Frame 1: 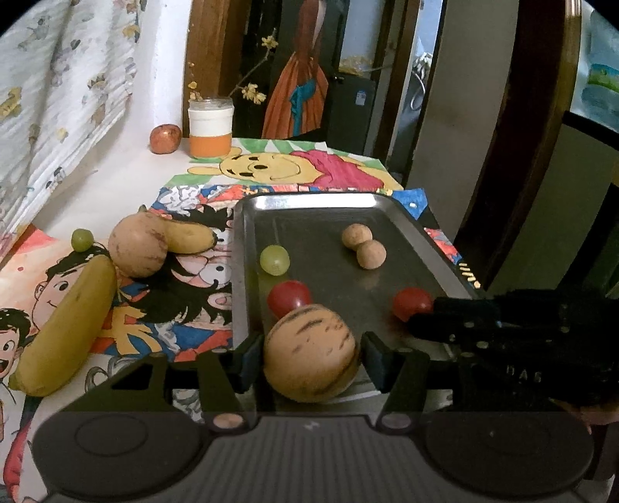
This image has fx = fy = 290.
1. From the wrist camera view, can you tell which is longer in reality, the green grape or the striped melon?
striped melon
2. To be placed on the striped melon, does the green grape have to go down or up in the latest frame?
down
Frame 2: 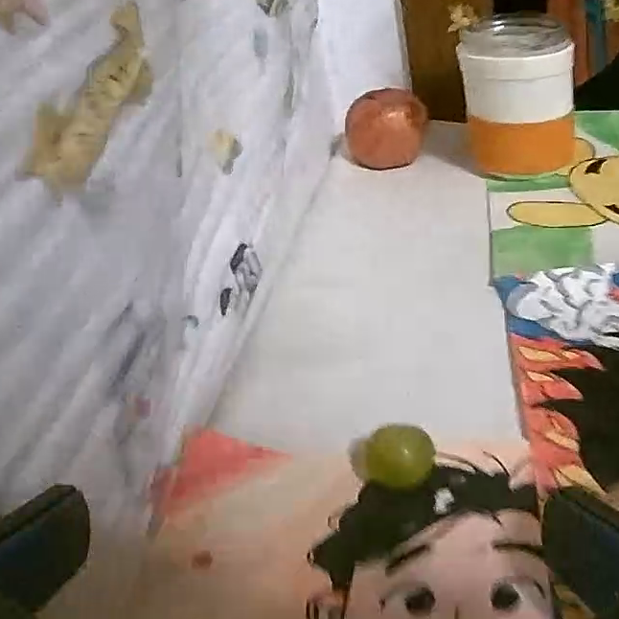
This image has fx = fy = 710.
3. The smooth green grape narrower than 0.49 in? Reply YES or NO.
NO
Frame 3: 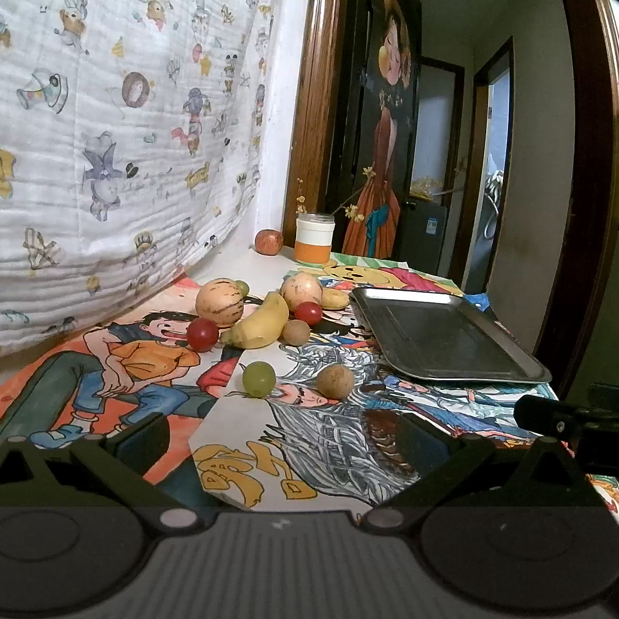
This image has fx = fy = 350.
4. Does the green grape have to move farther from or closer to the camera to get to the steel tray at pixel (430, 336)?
farther
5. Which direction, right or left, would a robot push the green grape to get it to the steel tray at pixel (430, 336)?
right
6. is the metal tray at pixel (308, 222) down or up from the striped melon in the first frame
up
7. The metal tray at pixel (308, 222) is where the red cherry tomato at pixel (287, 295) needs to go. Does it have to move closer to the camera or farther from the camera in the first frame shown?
farther
